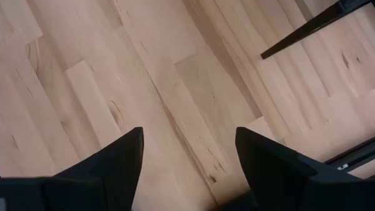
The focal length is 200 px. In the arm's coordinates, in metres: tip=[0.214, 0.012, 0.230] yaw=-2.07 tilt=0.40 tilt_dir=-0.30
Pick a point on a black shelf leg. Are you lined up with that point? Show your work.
Black shelf leg: at (312, 23)
Spot straight below the gripper: (191, 115)
Error right in the picture: about 0.125 m
Error up in the picture: about 0.102 m
Picture right, in the arm's axes = (cos(yaw), sin(yaw)) = (cos(-2.07), sin(-2.07)) = (-0.479, -0.878)
Picture up, in the arm's axes = (-sin(yaw), cos(yaw)) = (0.878, -0.479)
Move = error right * picture right + error up * picture up = 0.125 * (-0.479, -0.878) + 0.102 * (0.878, -0.479) = (0.030, -0.159) m
Goal = tip + move = (0.214, 0.012) + (0.030, -0.159) = (0.244, -0.147) m
Distance to move = sqrt(0.030^2 + (-0.159)^2) = 0.162 m
Lined up (within 0.02 m)? 0.162 >= 0.02, so no
